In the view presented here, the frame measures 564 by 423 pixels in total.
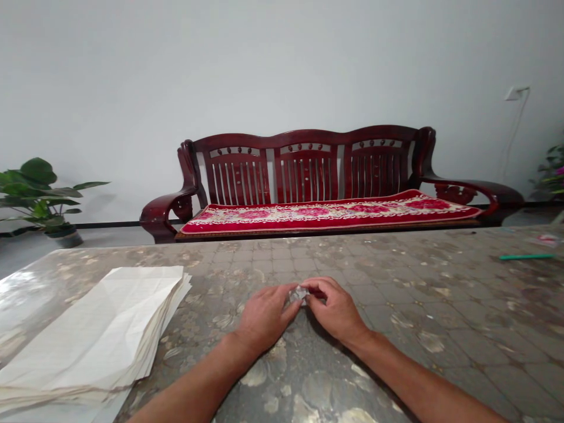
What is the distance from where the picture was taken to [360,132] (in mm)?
1287

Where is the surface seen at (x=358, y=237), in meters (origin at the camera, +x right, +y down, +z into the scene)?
(0.252, 0.114, 0.632)

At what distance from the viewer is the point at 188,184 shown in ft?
4.20

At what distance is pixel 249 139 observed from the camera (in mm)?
1252

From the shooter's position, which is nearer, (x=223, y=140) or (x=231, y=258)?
(x=231, y=258)

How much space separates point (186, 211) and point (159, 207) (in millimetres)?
302

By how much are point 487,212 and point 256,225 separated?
3.796ft

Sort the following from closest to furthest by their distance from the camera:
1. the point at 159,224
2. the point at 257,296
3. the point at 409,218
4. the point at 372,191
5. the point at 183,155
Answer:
the point at 257,296 < the point at 159,224 < the point at 409,218 < the point at 183,155 < the point at 372,191

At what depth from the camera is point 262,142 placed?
125.6 cm

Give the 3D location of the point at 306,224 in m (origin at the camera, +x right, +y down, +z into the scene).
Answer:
(0.120, 0.089, 0.958)

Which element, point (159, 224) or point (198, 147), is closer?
point (159, 224)

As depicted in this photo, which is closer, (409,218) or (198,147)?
(409,218)

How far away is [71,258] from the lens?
0.56 metres

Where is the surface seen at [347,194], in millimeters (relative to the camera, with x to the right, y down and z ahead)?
(491, -167, 1428)

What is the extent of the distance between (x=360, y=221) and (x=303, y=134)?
843 mm

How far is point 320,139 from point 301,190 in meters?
0.48

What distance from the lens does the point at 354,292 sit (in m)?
0.42

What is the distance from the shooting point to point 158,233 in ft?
2.94

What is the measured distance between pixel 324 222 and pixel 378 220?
27.2cm

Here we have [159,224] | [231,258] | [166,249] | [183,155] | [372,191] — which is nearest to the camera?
[231,258]

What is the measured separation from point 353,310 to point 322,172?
123.0cm

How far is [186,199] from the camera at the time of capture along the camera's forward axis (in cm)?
116.1

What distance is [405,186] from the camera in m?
1.43
